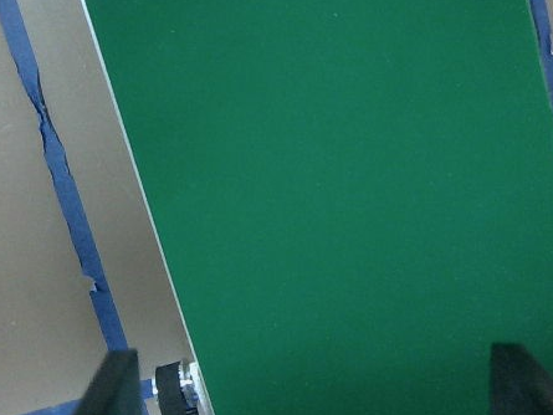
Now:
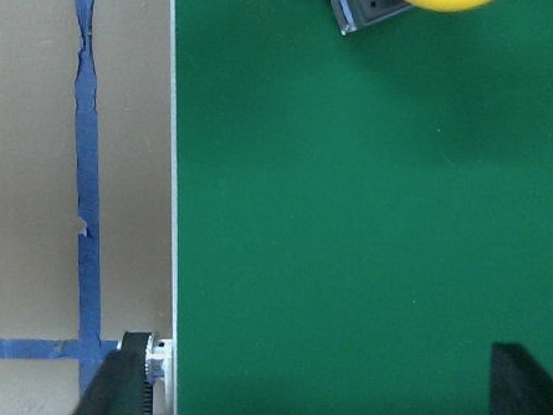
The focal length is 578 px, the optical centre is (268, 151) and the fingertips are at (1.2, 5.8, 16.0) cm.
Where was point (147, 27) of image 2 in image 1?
[94, 86]
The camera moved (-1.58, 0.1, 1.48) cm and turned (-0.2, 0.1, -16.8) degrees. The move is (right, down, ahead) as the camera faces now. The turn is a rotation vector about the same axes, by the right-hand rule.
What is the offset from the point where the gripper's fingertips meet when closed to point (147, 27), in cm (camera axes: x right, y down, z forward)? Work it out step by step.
Match in image 1: (94, 86)
Lens distortion: small
Corrected for the turn = (94, 86) rotated by (0.2, -0.1, 16.8) degrees = (119, 36)
Disparity in x = 119 − 147 = -28 px
Pixels from centre = 119 − 268 = -149 px
Depth = (focal length × move right − pixels from centre × move ahead) ÷ disparity = (578 × (-1.58) − (-149) × 1.48) ÷ (-28) = (-913.24 − (-220.52)) ÷ (-28) = -692.72 ÷ (-28) = 24.7 cm
Right of the camera = (x − centre x) × depth ÷ focal length = (147 − 268) × 24.7 ÷ 578 = -5.2 cm
Down from the camera = (y − centre y) × depth ÷ focal length = (27 − 151) × 24.7 ÷ 578 = -5.3 cm
From the fingertips = (right, down, depth) − fingertips = (-5.2, -5.3, 24.7) − (1.2, 5.8, 16.0) = (-6.4, -11.1, 8.7) cm
Is that point where the fingertips would close? no
